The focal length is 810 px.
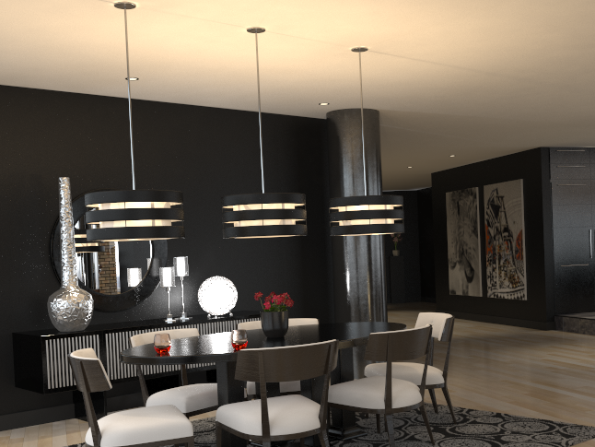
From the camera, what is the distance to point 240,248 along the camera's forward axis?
26.4ft

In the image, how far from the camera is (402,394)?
502 cm

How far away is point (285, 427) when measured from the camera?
4.40m

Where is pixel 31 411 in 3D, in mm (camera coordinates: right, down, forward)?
(-2141, 1523, 6665)

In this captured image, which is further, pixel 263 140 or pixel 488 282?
pixel 488 282

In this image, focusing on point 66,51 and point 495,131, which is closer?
point 66,51

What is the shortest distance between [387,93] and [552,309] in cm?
579

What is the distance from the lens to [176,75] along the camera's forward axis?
6552 mm

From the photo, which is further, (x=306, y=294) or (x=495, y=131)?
(x=495, y=131)

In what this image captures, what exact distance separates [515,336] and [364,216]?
6.45 m

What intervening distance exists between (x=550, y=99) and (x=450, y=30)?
119 inches

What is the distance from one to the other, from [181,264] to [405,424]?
2.59 metres

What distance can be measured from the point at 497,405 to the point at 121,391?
3253mm

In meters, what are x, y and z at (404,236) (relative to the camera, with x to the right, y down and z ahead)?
(2.62, 0.32, 19.75)

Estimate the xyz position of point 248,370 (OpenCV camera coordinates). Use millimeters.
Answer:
(-263, 785, 4344)

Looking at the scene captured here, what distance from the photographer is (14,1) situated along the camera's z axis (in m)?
4.65

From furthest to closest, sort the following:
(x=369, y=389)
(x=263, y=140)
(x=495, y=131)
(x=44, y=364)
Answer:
1. (x=495, y=131)
2. (x=263, y=140)
3. (x=44, y=364)
4. (x=369, y=389)

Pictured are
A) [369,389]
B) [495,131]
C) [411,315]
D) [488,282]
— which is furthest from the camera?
[411,315]

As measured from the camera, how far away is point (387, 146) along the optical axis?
11287mm

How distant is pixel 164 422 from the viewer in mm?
4370

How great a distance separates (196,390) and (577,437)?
8.25 feet

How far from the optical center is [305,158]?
28.3ft

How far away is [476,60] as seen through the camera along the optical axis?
630cm
